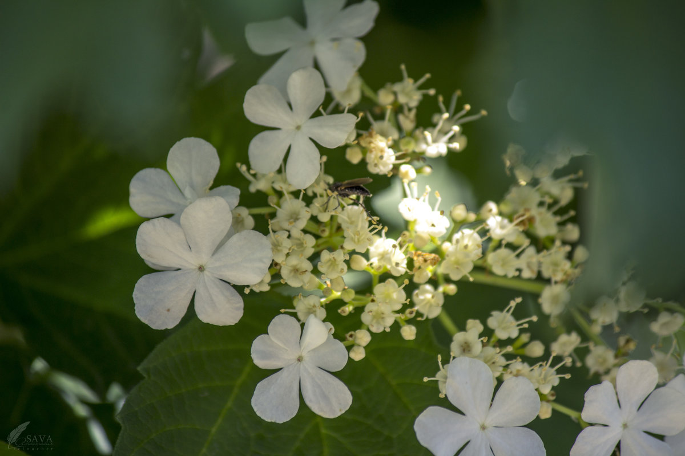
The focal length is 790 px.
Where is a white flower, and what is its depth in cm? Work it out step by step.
Location: (197, 266)
Edges: (136, 305), (256, 232)
Span in pixels = √((256 - 136)² + (305 - 232)²) = 140 px
Real span ≈ 2.1 cm
Depth = focal length · real span / span in pixels = 790 · 2.1 / 140 = 11.8 cm
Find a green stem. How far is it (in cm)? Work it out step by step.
Location: (507, 281)
Edges: (462, 278), (544, 288)
Span in pixels = √((544 - 462)² + (288 - 278)²) = 83 px
Real span ≈ 1.4 cm
Depth = focal length · real span / span in pixels = 790 · 1.4 / 83 = 13.3 cm
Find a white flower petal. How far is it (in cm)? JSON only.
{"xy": [242, 258], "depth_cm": 11.6}
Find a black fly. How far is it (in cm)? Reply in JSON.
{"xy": [350, 191], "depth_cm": 11.9}
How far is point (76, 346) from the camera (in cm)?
14.0
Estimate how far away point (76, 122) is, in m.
0.145
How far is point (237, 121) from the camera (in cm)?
13.9
